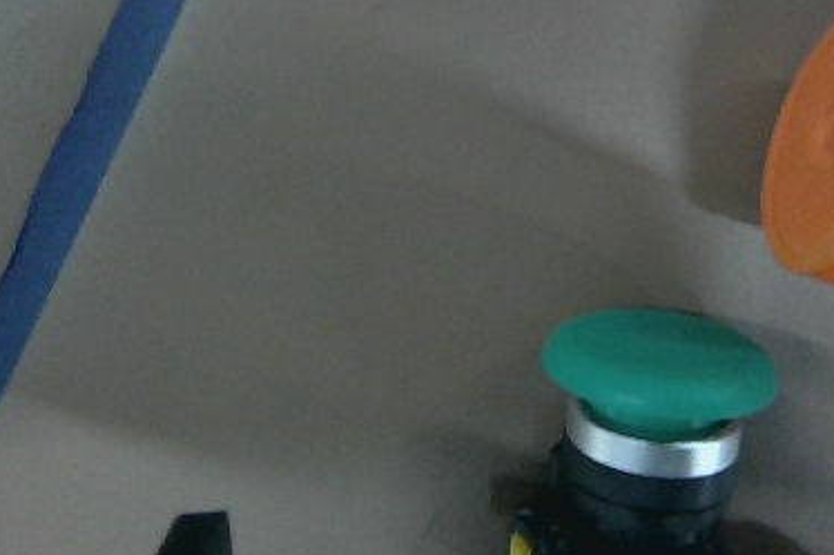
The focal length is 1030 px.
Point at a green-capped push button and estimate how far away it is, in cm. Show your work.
Position in the image: (658, 377)
Edge pixels: (549, 376), (774, 376)
Size in pixels = 774 - 549 = 225 px
Physical size ≈ 3.6 cm
Distance = focal length * physical size / size in pixels = 1030 * 3.6 / 225 = 16.5 cm
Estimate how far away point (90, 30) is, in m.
0.18
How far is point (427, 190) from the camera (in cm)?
18.8
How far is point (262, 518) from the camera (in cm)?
19.2
